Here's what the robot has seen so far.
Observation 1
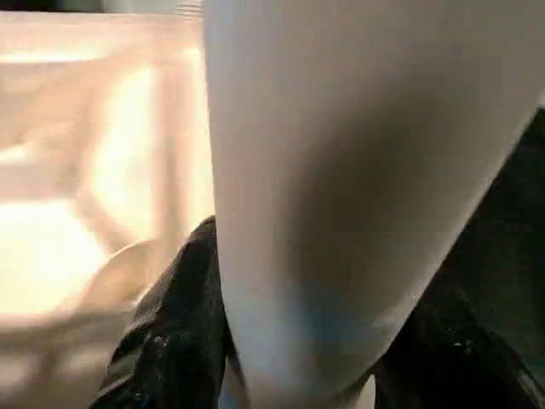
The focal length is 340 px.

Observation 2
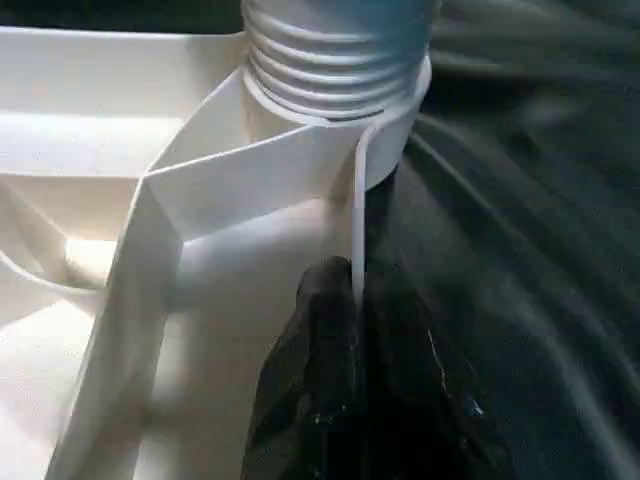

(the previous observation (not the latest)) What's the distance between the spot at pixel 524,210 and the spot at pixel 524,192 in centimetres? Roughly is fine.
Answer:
2
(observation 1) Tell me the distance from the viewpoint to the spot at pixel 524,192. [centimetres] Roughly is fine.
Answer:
26
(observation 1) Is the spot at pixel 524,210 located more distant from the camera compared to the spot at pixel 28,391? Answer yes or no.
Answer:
Yes
